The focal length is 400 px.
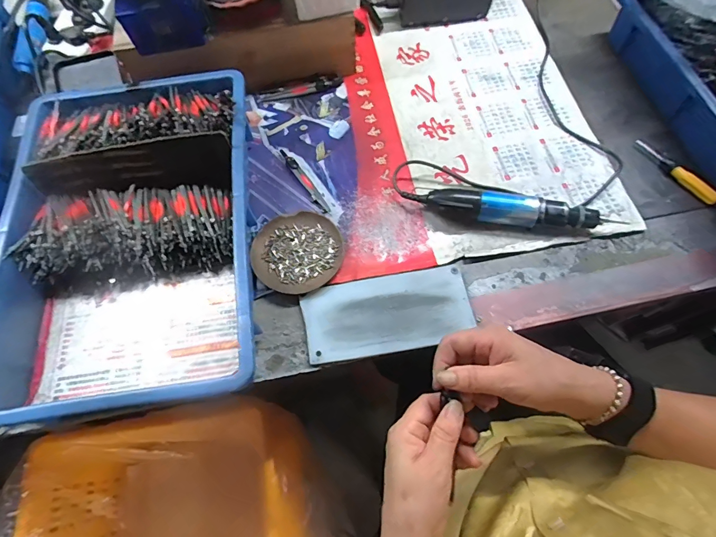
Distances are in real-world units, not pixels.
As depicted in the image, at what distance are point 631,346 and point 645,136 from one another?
0.790m

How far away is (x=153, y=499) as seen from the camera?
2.346 ft

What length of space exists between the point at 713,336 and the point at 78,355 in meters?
1.419

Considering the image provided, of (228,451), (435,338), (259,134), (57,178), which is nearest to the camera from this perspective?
(435,338)

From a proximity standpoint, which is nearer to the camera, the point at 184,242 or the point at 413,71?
the point at 184,242

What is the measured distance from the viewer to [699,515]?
25.0 centimetres

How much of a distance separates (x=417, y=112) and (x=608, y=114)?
0.927ft

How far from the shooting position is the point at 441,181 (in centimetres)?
56.4

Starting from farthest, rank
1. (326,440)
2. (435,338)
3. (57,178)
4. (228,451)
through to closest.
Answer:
(326,440) > (228,451) > (57,178) > (435,338)

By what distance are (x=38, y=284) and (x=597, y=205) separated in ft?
2.347

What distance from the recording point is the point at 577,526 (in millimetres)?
302

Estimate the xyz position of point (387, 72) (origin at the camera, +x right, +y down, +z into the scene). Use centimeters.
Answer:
(4.9, -32.5, 65.6)

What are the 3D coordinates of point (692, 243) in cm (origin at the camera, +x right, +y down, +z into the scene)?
(43.0, -3.2, 51.0)

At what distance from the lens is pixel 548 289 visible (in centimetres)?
48.8

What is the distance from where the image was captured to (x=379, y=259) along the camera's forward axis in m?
0.510

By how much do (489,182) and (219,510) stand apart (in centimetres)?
73.3

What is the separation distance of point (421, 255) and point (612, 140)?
331mm

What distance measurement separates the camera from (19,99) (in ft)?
2.097

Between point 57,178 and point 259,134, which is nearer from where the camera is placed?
point 57,178

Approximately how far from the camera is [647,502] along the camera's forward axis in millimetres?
273

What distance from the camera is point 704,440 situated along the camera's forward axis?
328mm

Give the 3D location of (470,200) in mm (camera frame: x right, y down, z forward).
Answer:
(142, -86, 500)

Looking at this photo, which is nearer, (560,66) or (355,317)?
(355,317)
